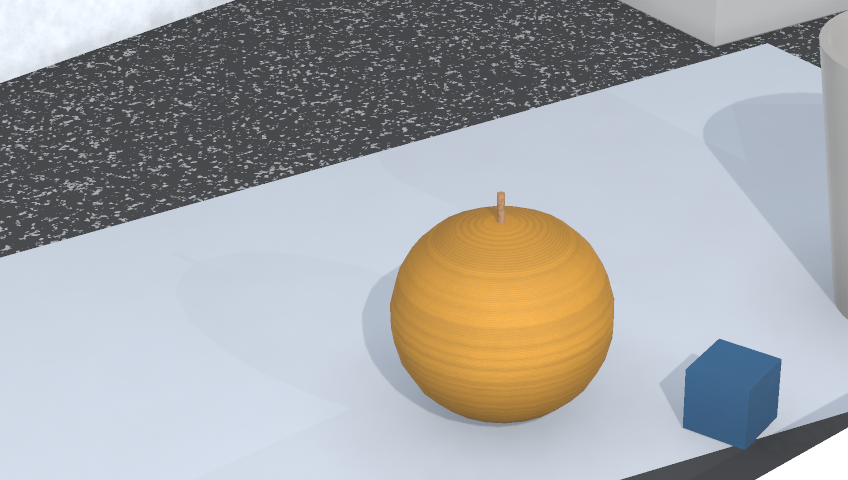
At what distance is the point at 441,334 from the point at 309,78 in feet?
8.62

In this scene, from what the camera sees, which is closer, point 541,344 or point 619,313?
point 541,344

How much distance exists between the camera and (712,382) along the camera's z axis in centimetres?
54.9

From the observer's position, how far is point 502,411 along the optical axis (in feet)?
1.79

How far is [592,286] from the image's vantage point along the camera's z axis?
1.789ft

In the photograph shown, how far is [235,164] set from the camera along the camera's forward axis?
283.3cm

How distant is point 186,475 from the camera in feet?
1.80

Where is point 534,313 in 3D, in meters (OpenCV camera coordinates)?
(0.034, 0.022, 0.532)

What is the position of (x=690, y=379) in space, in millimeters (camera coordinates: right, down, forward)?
(85, 44, 554)

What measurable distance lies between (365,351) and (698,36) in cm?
270.9

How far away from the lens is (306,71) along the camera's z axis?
3.17m

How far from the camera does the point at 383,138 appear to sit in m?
2.90

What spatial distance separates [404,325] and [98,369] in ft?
0.40

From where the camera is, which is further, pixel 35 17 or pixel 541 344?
pixel 35 17

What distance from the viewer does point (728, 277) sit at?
2.133ft

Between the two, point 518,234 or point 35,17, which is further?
point 35,17

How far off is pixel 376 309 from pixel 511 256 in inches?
4.36

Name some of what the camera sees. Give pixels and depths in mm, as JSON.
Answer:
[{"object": "cube", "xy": [731, 393], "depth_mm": 546}]
